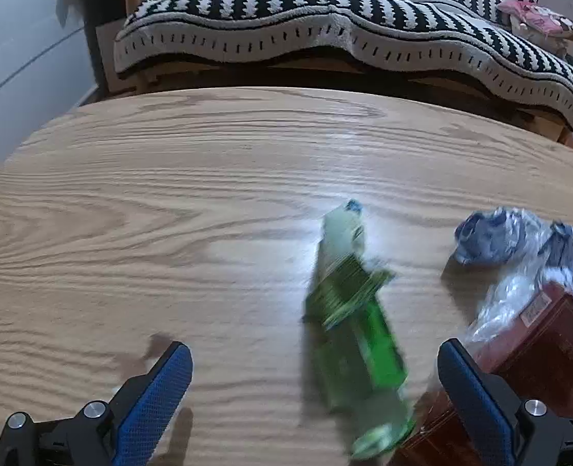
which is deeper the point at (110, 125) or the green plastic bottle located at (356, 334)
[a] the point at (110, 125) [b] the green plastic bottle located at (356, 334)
a
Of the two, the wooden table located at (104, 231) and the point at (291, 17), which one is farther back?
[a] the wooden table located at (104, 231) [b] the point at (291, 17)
b
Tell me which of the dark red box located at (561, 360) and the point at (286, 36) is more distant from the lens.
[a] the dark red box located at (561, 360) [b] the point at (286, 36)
b
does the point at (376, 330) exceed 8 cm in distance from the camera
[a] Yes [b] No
a
